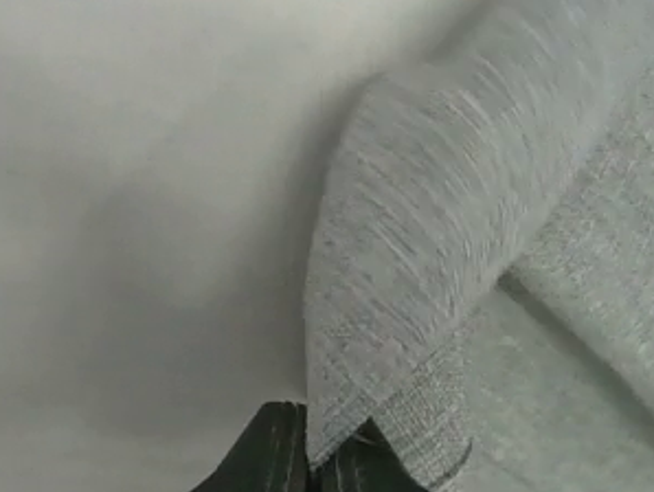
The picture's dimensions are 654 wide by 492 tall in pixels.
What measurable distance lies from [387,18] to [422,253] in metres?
0.04

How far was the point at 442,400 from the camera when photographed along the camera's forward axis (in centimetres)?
17.7

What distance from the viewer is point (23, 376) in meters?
0.14

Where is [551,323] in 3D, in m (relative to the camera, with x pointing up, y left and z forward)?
(-0.017, -0.049, 0.189)

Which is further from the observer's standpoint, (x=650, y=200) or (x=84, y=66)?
(x=650, y=200)

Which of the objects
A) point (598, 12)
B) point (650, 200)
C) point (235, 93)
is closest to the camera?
point (235, 93)

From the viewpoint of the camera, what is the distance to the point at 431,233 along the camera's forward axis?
154mm

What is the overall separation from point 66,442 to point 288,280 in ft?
0.16

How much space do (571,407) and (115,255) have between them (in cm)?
11.3

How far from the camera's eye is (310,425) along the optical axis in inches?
4.82

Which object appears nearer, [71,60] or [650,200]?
[71,60]

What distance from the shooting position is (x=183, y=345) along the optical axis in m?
0.16

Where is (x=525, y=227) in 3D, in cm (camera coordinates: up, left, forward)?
(0.3, -3.9, 17.0)

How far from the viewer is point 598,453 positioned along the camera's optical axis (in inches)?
8.19

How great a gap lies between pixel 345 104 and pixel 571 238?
59 millimetres

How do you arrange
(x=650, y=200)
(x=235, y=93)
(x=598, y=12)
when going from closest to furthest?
(x=235, y=93)
(x=598, y=12)
(x=650, y=200)

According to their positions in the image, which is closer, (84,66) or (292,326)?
(84,66)

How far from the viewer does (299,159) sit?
0.16 meters

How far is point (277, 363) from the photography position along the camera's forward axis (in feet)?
0.55

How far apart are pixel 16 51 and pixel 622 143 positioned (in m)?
0.13

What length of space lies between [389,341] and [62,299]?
5.7cm

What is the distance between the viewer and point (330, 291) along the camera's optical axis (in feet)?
0.50

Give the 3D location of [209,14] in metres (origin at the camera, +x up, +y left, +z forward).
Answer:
(0.038, 0.019, 0.145)
